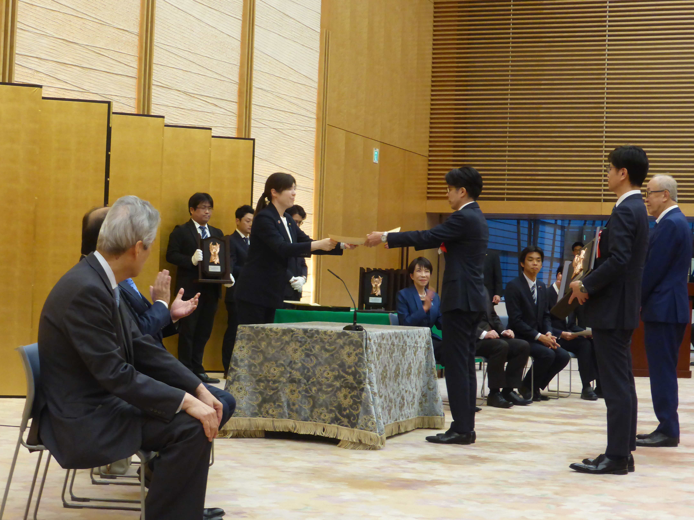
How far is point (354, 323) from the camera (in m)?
8.340
